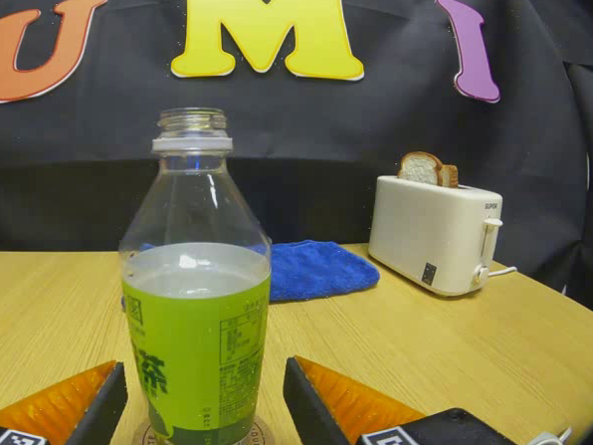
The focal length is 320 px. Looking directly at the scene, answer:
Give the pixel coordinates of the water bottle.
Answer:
(196, 332)

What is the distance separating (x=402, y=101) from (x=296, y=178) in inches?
10.50

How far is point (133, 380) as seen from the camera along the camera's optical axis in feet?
0.613

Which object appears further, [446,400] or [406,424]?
[446,400]

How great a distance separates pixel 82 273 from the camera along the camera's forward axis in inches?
14.18

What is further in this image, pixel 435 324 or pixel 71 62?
pixel 71 62

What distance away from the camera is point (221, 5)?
41.7 centimetres

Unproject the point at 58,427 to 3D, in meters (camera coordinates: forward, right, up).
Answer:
(0.062, -0.073, -0.080)

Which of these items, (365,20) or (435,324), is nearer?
(435,324)

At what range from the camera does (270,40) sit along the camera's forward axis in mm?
446

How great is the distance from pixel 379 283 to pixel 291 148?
0.257 meters

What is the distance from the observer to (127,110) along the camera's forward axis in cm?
41.1

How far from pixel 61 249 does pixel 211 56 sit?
0.453m

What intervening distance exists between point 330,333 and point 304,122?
1.147ft

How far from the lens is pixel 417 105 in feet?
1.753

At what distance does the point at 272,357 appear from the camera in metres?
0.242

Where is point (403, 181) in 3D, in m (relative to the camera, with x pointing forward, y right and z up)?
(0.451, 0.161, 0.068)

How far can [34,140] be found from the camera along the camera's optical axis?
37.3cm
